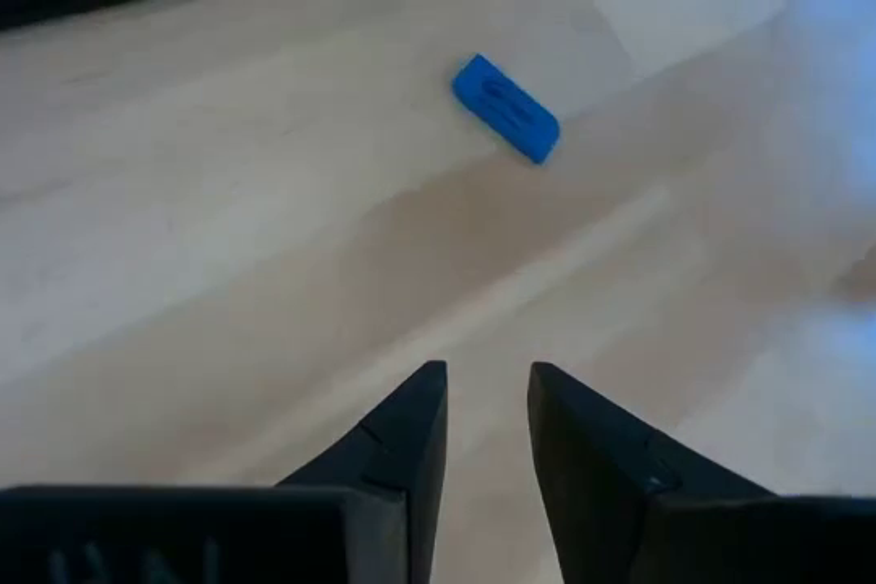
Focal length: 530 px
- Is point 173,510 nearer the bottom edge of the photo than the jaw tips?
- Yes.
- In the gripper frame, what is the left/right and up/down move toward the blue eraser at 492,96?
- You'd move 1.0 cm right and 5.9 cm up.
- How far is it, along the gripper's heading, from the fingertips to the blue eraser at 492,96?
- 13.3 cm more.
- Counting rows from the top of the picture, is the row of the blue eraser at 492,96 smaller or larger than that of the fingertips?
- The row number is smaller for the blue eraser at 492,96.
